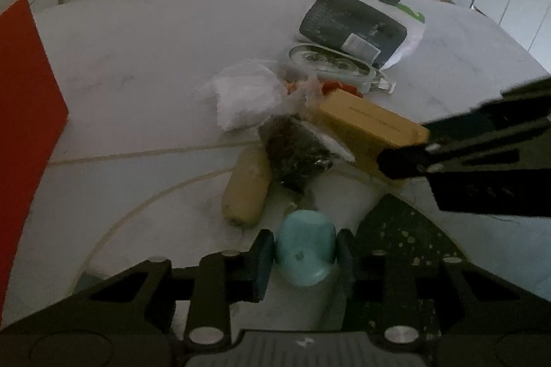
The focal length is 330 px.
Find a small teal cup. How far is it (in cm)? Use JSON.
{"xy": [305, 253], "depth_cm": 13.9}
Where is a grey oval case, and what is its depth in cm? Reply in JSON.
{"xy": [334, 67], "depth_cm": 26.2}
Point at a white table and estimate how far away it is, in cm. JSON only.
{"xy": [139, 39], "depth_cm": 28.8}
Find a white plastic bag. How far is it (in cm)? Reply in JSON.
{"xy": [245, 93], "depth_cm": 22.3}
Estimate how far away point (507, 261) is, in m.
0.180
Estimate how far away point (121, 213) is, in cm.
17.1
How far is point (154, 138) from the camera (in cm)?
21.0
